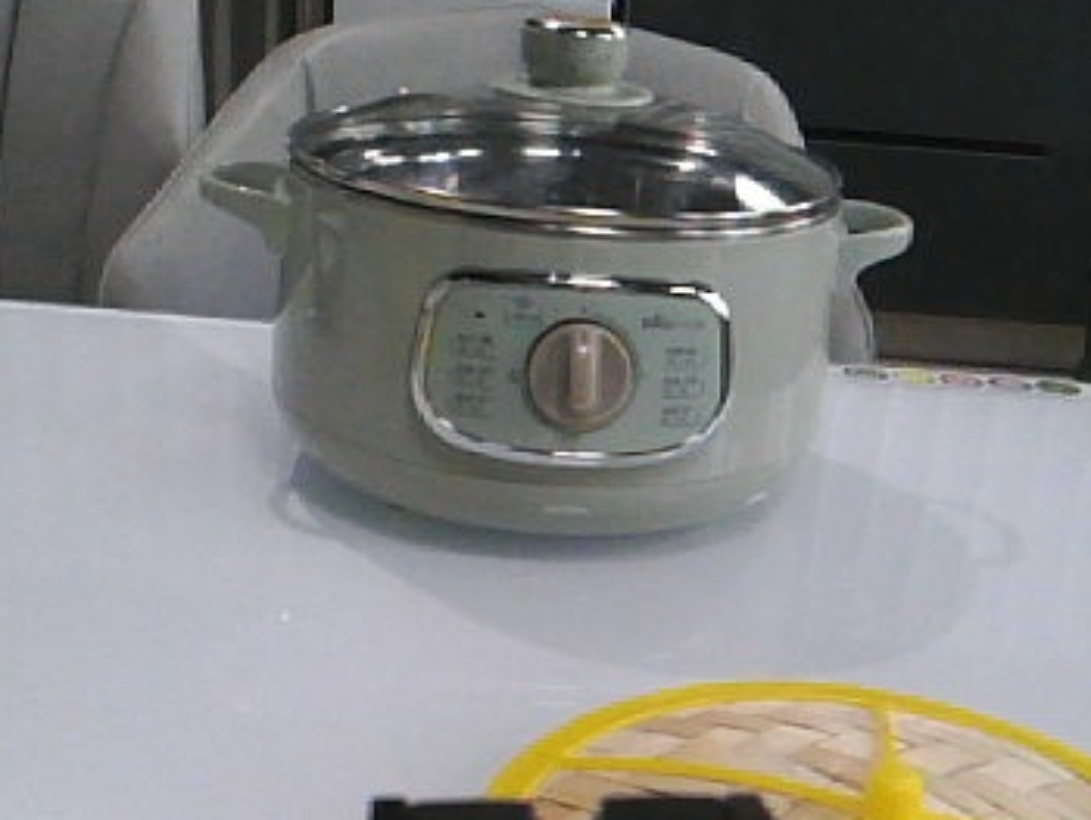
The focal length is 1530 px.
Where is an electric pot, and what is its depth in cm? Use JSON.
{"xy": [550, 322], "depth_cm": 56.2}
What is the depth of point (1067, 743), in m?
0.521
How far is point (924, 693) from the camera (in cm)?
54.4
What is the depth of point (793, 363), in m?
0.621
